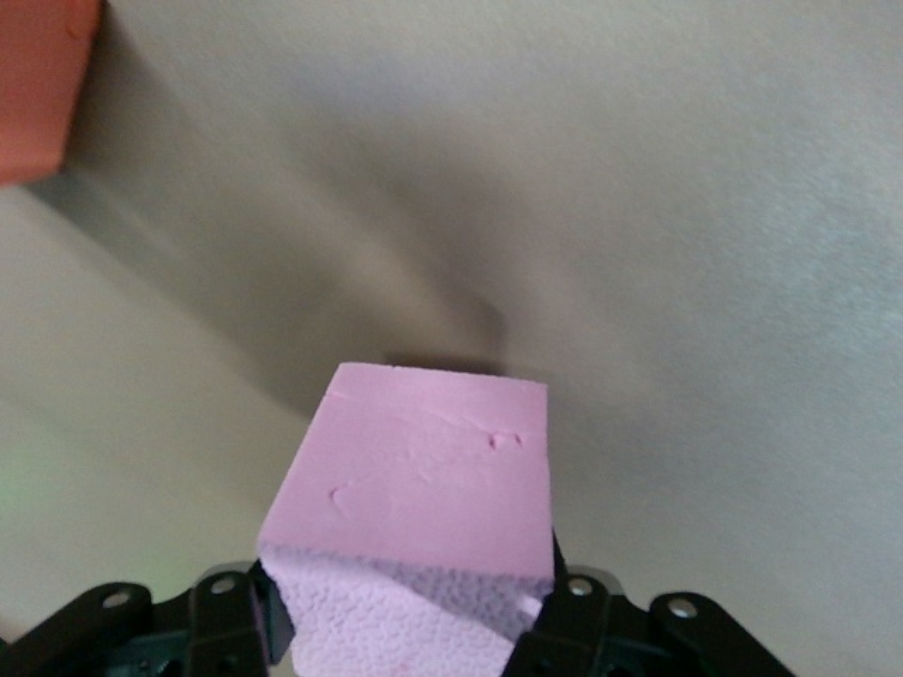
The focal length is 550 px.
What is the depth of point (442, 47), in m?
0.134
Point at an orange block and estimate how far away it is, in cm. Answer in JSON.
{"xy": [45, 34], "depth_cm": 13.4}
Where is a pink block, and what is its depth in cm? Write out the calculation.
Pixel: (405, 535)
Opposite edges: (265, 520), (550, 520)
Apparent size = 550 - 265 = 285 px
Actual size ≈ 6.1 cm
Distance from the camera = focal length × actual size / apparent size = 550 × 6.1 / 285 = 11.8 cm
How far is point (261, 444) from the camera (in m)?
0.219
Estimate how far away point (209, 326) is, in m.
0.192
